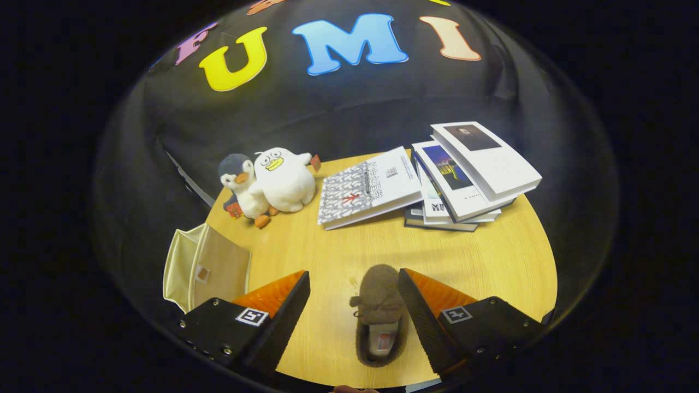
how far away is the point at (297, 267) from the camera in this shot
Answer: Around 0.378 meters.
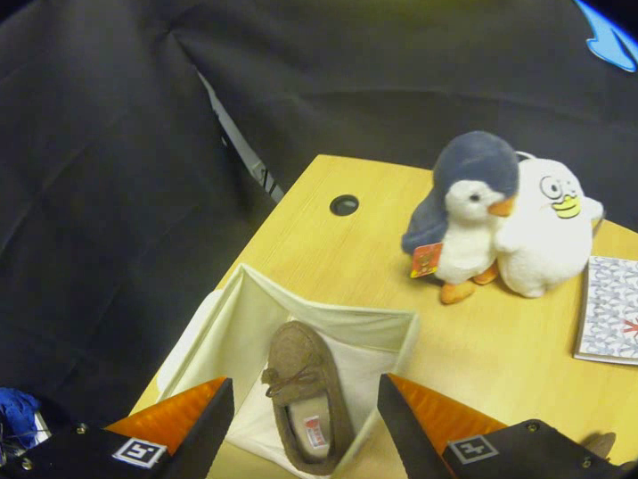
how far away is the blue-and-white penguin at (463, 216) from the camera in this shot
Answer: Around 0.274 meters.
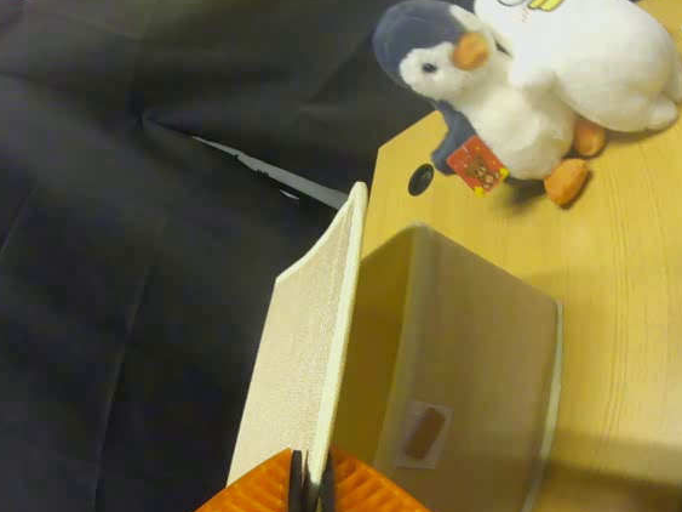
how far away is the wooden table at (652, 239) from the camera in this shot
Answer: Around 0.249 meters.
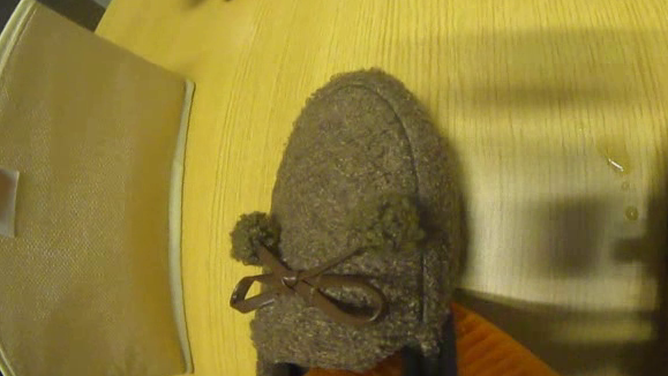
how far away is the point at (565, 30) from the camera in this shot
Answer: Around 0.158 meters.
